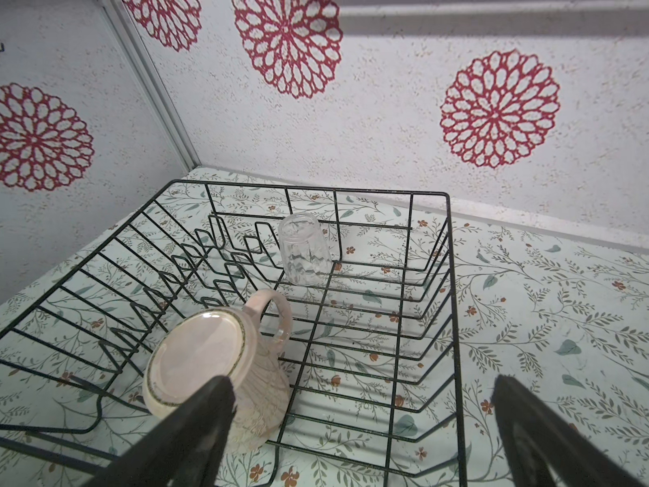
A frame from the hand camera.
### how far sideways is the mug at (217, 343) from the tool tip
[cm]
11.5 to the left

### How far is the dish rack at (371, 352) laterally from where the fingertips are, in cm?
1.1 to the right

### Along the gripper's pointing direction, how far is the fingertip plane from the mug at (217, 343), in cm?
9.7

### What's the remaining forward stroke to the dish rack, in cm?
17.7

